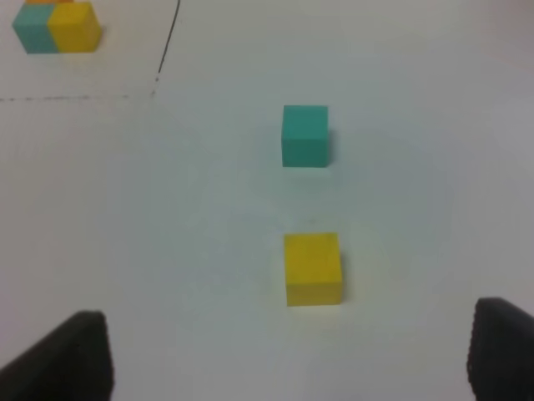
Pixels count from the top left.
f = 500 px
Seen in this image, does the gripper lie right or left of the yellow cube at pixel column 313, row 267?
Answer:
Left
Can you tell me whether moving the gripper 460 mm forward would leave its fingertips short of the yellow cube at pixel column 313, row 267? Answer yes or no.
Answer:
No
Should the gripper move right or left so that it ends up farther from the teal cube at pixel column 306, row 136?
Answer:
Left
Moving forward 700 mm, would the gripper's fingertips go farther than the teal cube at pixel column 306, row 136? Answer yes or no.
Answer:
Yes
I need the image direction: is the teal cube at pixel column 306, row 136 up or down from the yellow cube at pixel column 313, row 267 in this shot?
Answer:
Up
